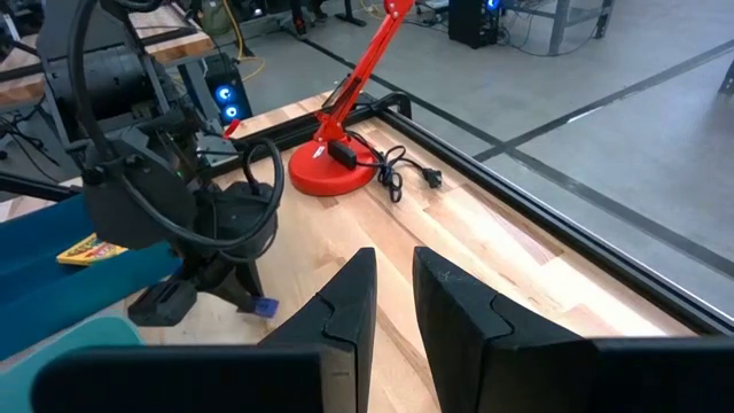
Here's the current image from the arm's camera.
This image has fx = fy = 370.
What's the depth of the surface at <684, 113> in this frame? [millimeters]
2184 mm

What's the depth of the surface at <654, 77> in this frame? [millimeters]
2569 mm

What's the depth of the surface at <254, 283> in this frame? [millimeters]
408 mm

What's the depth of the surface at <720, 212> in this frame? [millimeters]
1579 mm

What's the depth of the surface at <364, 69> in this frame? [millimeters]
567 mm

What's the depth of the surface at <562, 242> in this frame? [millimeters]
447 mm

